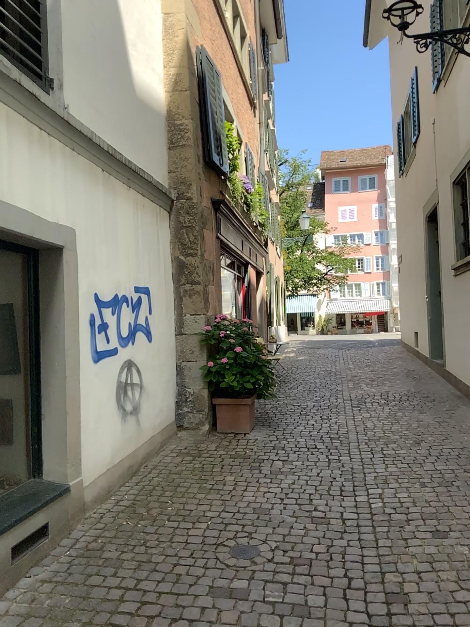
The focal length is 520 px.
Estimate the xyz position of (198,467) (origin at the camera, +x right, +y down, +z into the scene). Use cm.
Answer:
(-34, 141, 470)

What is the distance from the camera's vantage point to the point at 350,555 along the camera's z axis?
3.08 m

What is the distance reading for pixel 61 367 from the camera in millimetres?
3529

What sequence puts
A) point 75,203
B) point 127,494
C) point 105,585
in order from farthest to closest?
1. point 127,494
2. point 75,203
3. point 105,585

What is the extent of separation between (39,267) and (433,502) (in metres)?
3.24

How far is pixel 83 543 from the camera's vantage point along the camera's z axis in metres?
3.28

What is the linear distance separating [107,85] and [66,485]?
3263mm

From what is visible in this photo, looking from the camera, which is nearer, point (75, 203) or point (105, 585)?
point (105, 585)

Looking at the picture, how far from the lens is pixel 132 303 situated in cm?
469

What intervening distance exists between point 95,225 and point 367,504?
9.57 feet

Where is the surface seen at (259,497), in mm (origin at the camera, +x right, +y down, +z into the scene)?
(180, 1419, 3990)

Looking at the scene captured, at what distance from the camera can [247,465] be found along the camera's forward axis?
4750 mm

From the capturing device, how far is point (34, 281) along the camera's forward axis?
3.61m

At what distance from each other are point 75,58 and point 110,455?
3.02 m

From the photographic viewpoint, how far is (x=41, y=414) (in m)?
3.57

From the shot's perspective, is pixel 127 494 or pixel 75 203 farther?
pixel 127 494

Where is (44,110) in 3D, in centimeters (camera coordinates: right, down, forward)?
(-122, -128, 331)

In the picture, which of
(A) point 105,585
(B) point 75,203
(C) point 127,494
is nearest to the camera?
(A) point 105,585

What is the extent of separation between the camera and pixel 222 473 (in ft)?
15.0

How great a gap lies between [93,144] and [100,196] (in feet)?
1.28

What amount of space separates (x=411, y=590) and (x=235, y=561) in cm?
98

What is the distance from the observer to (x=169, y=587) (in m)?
2.77
